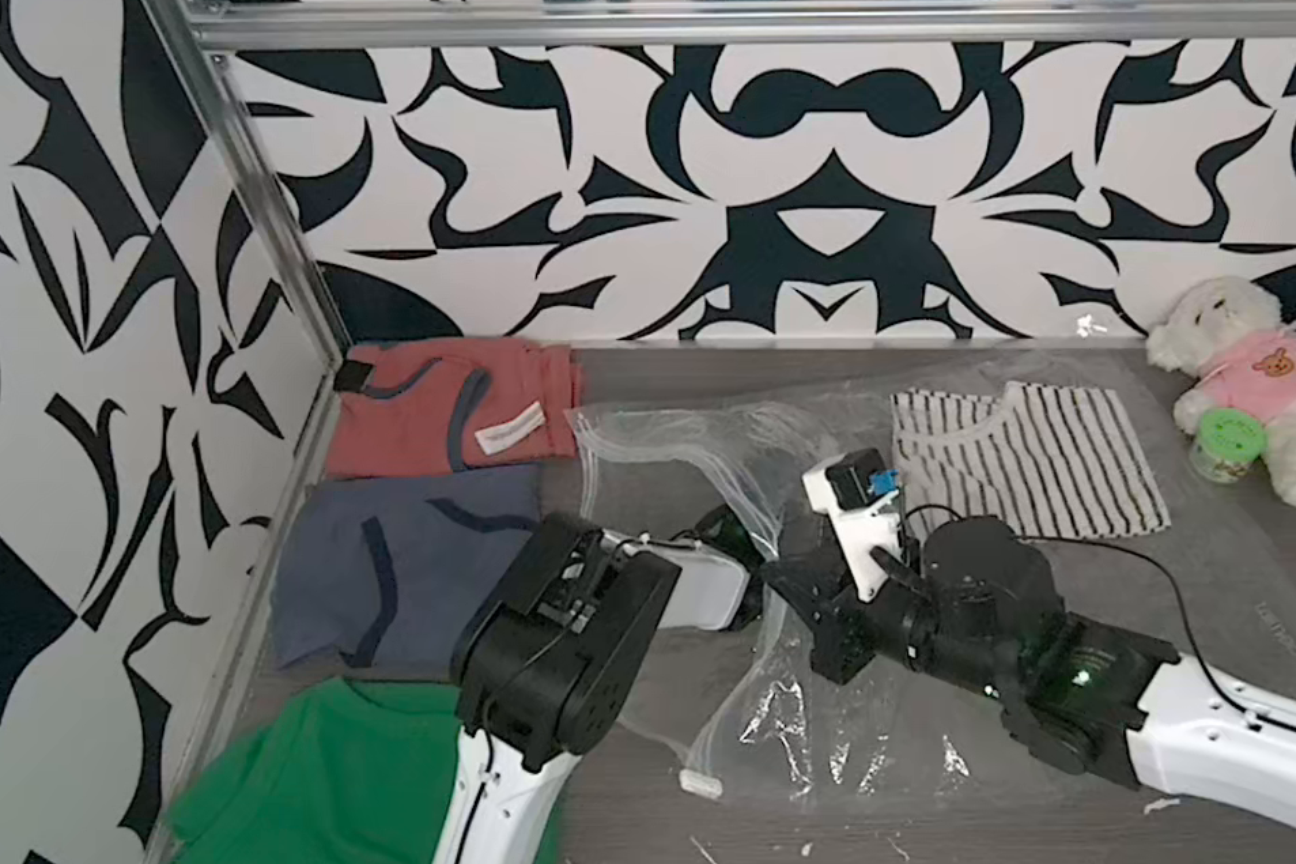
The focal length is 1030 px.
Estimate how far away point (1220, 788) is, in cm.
53.5
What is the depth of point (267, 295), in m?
1.121
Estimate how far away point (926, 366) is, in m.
1.204
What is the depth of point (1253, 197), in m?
1.113
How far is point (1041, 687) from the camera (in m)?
0.614
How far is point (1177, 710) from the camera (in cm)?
55.0
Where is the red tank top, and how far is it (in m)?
(467, 404), 1.117 m
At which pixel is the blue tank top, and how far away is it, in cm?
(376, 574), 99.8 cm
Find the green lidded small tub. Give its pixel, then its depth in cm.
(1225, 448), 107.6 cm
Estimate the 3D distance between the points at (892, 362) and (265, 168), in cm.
70.5
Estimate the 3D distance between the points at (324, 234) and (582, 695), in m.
0.766
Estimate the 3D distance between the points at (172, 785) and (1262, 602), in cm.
103.2
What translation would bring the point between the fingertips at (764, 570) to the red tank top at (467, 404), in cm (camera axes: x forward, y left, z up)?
36.8, 33.0, 13.7
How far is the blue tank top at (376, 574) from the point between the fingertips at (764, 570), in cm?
45.7
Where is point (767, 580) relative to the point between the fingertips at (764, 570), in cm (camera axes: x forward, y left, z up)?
-0.5, -0.2, -0.6
